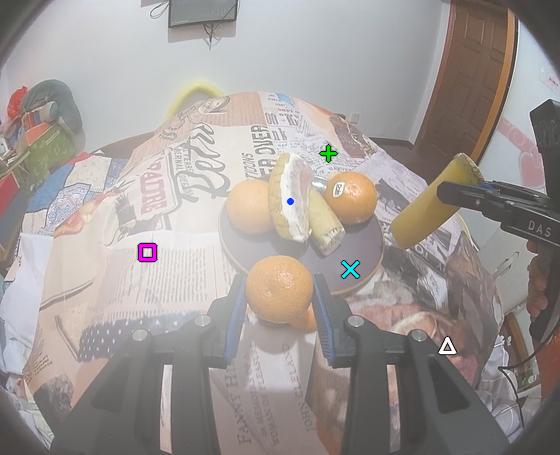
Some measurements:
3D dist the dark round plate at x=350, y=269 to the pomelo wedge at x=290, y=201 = 9.4 cm
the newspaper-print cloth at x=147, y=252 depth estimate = 19.5 cm
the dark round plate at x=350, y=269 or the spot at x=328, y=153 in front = the dark round plate at x=350, y=269
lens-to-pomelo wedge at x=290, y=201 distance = 20.6 cm
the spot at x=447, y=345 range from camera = 14.7 cm
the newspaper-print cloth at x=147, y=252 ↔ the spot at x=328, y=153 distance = 35.7 cm
